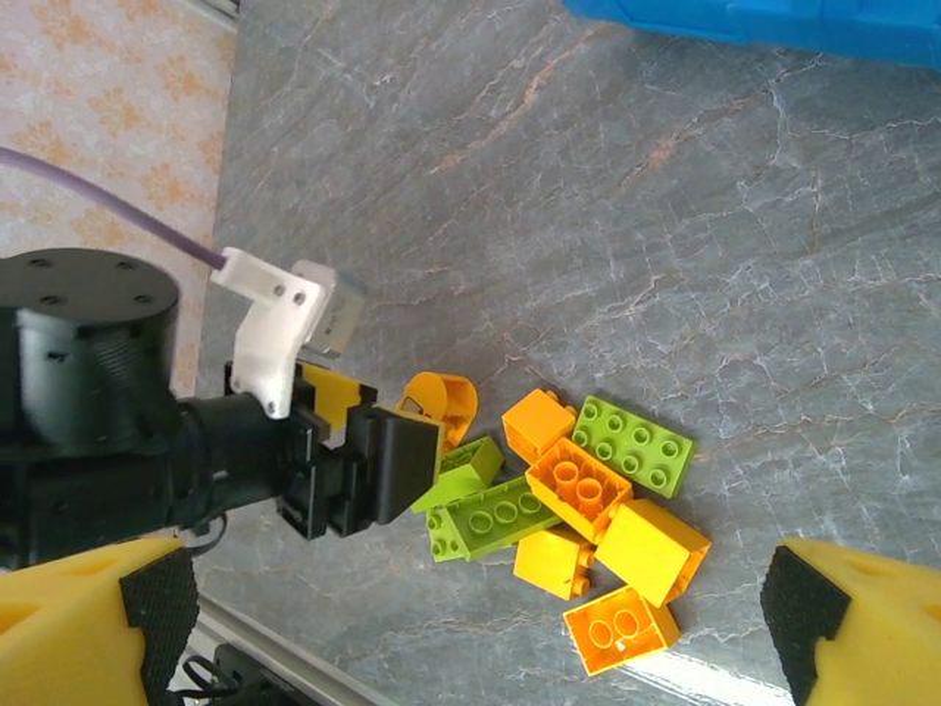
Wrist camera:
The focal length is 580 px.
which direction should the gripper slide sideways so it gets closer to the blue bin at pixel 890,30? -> Right.
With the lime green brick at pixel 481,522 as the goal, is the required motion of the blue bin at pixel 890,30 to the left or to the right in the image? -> Left.
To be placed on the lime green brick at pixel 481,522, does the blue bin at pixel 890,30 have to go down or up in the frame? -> Down.
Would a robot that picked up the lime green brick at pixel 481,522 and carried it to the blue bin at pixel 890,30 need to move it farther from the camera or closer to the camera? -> Closer.
